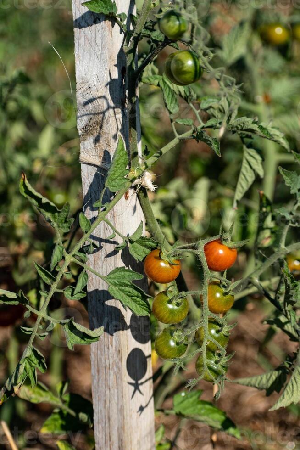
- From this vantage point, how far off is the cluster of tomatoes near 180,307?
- 55.9 cm
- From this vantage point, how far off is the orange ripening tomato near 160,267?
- 55.9 cm
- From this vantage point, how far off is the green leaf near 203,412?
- 70.7 cm
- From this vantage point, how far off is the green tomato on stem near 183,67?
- 54.2 cm
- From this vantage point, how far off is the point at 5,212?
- 90.3 cm
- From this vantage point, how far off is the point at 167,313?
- 55.7 cm
